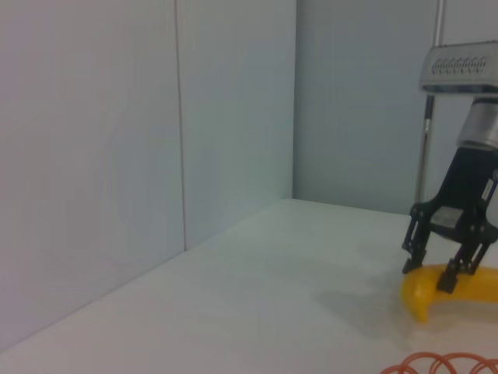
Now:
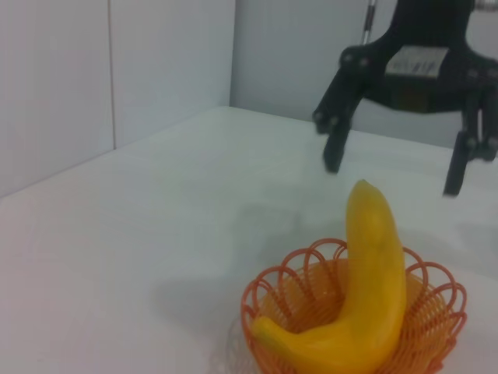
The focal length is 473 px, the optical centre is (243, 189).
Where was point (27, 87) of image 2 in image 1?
[109, 200]
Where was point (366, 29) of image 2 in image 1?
[426, 118]
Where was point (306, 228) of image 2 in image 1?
[390, 333]
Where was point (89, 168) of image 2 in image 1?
[162, 272]
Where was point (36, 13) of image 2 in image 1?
[118, 133]
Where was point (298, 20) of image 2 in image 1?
[357, 114]
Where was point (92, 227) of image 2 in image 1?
[168, 337]
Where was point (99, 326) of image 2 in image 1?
out of view
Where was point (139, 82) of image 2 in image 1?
[208, 185]
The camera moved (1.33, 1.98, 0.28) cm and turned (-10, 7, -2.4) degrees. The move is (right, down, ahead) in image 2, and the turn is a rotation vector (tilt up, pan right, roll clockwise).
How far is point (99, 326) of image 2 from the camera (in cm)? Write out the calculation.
In image 1: out of view, so can't triangulate
Depth: about 33.9 cm
